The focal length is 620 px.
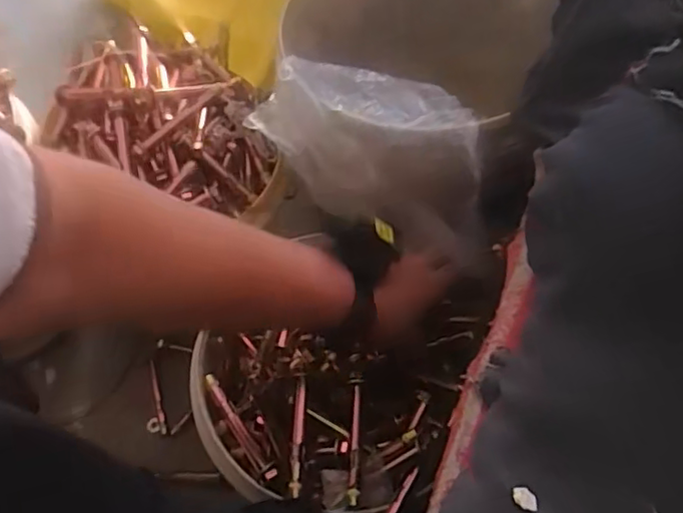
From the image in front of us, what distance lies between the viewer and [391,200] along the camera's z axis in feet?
1.76

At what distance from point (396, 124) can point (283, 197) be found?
188mm

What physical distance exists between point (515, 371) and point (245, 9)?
2.043ft

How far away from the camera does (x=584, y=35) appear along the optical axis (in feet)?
1.45

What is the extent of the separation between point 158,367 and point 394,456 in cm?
38.7

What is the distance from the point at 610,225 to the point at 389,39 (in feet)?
1.49

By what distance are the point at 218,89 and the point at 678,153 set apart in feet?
1.36

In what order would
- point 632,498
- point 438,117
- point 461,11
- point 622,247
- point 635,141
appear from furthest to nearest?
point 461,11, point 438,117, point 635,141, point 622,247, point 632,498

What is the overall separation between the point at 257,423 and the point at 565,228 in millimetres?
311

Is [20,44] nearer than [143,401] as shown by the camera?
No

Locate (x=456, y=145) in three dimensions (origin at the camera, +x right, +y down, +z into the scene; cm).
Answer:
(9.3, -9.0, 50.3)

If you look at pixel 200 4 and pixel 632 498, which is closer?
pixel 632 498

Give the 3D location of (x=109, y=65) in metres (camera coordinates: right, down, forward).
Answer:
(-0.240, -0.197, 0.638)

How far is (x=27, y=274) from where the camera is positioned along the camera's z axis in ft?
0.89

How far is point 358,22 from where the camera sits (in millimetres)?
705

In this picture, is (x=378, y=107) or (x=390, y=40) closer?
(x=378, y=107)

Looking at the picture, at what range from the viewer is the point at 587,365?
1.020 ft

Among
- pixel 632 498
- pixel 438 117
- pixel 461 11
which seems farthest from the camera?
pixel 461 11

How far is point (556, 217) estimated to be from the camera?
0.35 meters

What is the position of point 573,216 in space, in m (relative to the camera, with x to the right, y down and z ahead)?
(0.129, -0.022, 0.343)

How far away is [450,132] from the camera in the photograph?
501 mm

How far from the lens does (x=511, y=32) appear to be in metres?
0.70

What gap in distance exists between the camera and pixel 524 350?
1.070ft
